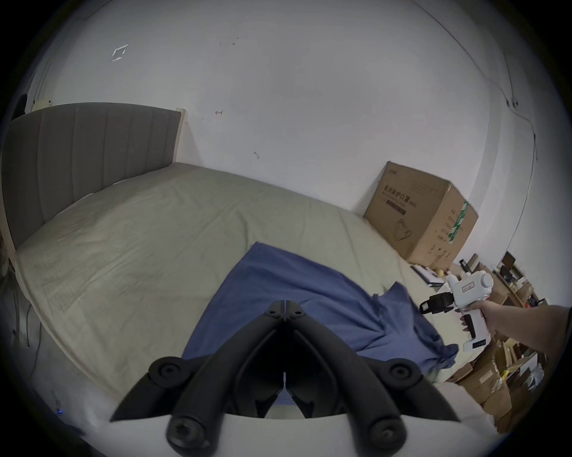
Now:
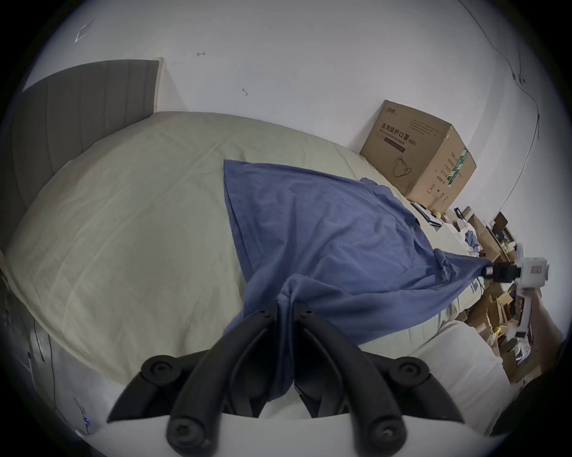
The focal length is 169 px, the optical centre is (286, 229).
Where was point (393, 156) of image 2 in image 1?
[395, 219]
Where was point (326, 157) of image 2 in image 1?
[327, 227]
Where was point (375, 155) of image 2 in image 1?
[378, 218]
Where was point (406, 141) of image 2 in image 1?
[407, 203]
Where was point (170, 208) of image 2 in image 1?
[175, 279]
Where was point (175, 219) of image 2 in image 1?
[179, 290]
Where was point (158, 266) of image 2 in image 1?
[161, 329]
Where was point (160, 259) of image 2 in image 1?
[164, 324]
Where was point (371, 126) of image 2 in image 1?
[374, 188]
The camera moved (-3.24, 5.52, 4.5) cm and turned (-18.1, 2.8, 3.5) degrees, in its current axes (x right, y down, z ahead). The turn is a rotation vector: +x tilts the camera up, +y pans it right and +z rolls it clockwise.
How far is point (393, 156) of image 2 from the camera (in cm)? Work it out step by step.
Same point in image 1: (395, 219)
Lens distortion: too large to triangulate
Estimated depth ≈ 84.6 cm
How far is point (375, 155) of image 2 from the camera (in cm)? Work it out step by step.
Same point in image 1: (378, 218)
Lens distortion: too large to triangulate
Estimated depth ≈ 100.4 cm
